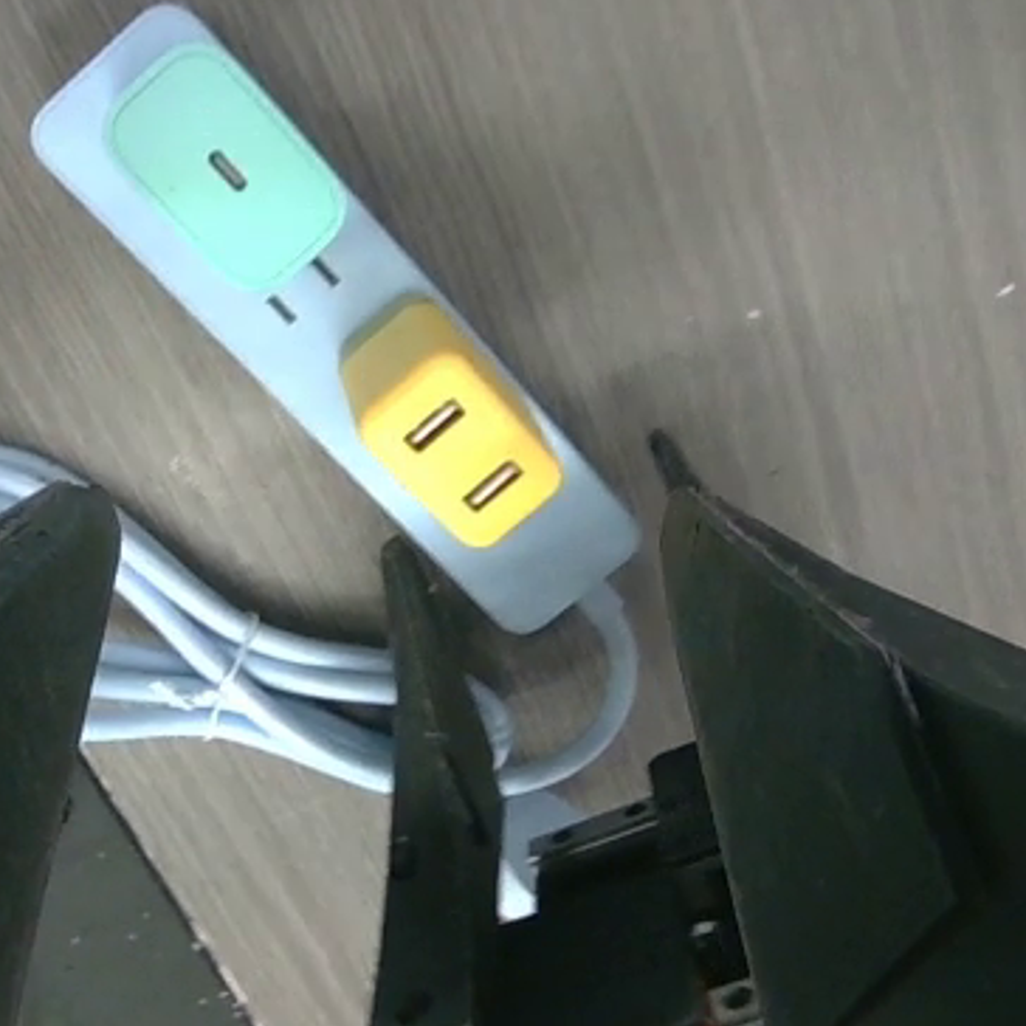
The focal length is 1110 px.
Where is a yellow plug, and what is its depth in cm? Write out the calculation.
Pixel: (441, 418)
Opposite edges: (365, 331), (526, 515)
Apparent span = sqrt((526 - 365)^2 + (515 - 331)^2) = 244 px
True span ≈ 5.1 cm
Distance from the camera = focal length * true span / apparent span = 1110 * 5.1 / 244 = 23.2 cm
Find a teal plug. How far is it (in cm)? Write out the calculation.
Pixel: (195, 131)
Opposite edges: (144, 78), (311, 257)
Apparent span = sqrt((311 - 144)^2 + (257 - 78)^2) = 245 px
True span ≈ 4.1 cm
Distance from the camera = focal length * true span / apparent span = 1110 * 4.1 / 245 = 18.6 cm
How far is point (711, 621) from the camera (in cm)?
12.9
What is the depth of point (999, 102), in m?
0.282
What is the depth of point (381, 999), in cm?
20.5
